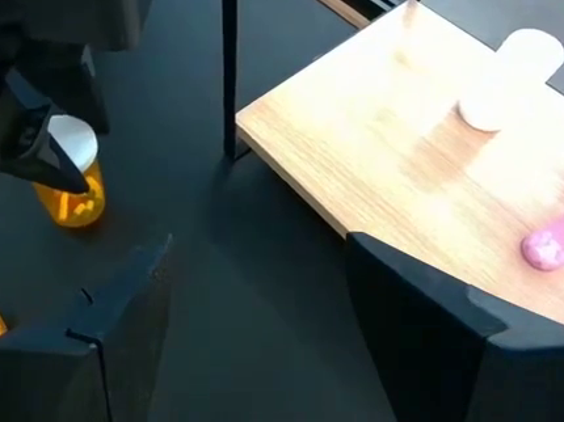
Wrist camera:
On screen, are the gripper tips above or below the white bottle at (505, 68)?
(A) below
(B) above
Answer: A
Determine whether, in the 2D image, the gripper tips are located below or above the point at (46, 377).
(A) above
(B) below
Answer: A
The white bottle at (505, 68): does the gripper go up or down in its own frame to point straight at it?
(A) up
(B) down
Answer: A
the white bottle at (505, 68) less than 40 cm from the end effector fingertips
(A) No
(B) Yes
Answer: B
